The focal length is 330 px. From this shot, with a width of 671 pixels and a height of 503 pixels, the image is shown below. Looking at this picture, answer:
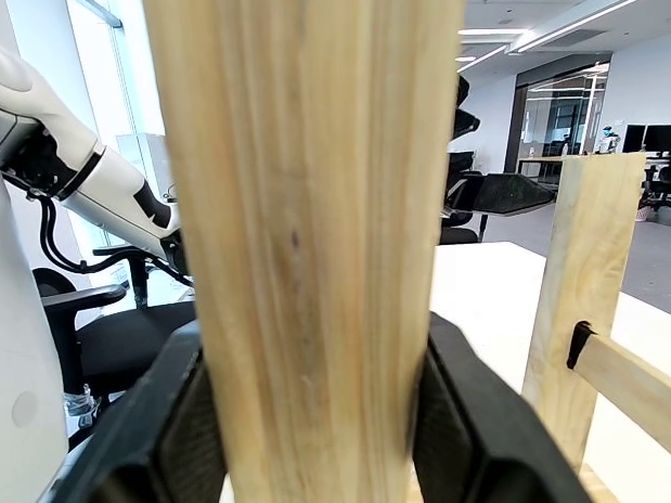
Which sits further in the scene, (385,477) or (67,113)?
(67,113)

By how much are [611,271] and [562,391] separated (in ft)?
0.277

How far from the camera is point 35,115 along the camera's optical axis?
26.2 cm

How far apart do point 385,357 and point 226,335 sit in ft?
0.105

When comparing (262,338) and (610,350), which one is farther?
(610,350)

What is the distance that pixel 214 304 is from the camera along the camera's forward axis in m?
0.062

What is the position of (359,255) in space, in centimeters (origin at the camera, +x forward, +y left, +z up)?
(6.1, -0.4, -0.1)

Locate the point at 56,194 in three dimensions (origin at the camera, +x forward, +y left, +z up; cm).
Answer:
(29.4, 24.8, 5.1)

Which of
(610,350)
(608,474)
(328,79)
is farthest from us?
(608,474)

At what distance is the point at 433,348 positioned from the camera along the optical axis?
69 mm

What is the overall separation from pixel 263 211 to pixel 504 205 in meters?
0.228

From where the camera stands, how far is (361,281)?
61 mm

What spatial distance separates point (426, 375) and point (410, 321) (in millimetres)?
12

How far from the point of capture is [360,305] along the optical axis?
6.2 centimetres

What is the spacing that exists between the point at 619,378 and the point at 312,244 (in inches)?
8.20

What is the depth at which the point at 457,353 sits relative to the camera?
0.067 m

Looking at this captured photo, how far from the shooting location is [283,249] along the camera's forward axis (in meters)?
0.060

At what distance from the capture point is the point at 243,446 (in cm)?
6.9

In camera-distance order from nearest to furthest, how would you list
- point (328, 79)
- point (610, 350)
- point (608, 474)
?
1. point (328, 79)
2. point (610, 350)
3. point (608, 474)

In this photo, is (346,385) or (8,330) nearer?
(346,385)

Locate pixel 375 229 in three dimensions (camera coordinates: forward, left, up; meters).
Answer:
(0.061, -0.007, 0.004)

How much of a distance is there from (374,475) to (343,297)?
0.148 ft

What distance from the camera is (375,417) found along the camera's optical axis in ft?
0.223
